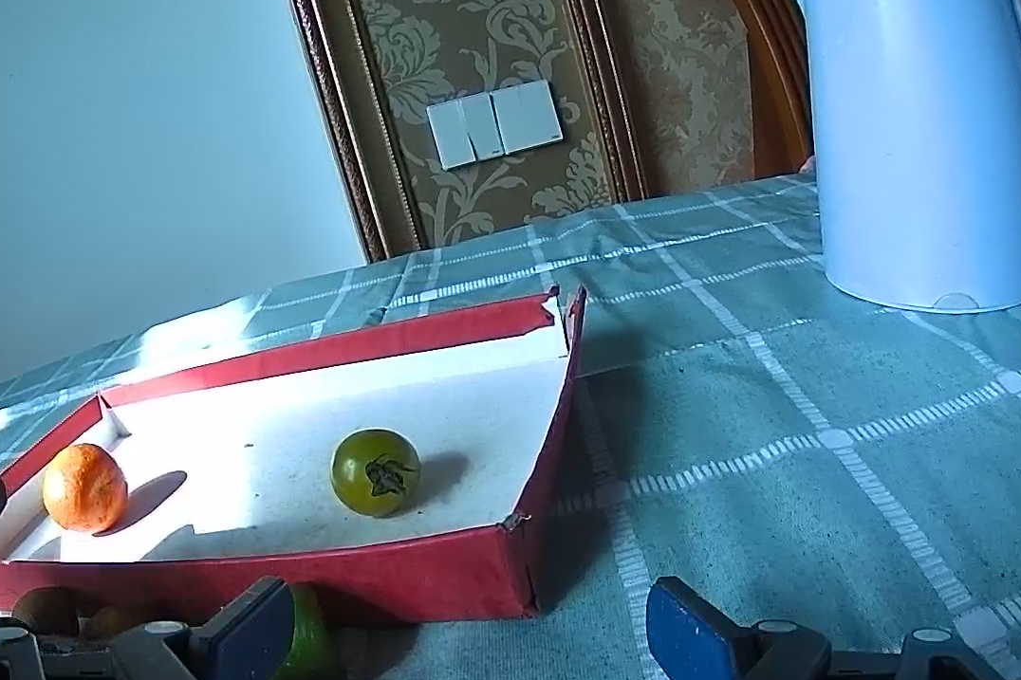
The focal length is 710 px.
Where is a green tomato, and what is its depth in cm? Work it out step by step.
Position in the image: (375, 469)
Edges: (331, 473), (419, 473)
Apparent size = 419 − 331 = 88 px
Actual size ≈ 3.4 cm
Depth = focal length × actual size / apparent size = 710 × 3.4 / 88 = 27.4 cm
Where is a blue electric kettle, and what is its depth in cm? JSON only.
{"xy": [939, 157], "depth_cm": 28.1}
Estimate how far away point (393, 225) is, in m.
0.906
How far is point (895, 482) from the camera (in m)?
0.211
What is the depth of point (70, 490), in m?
0.299
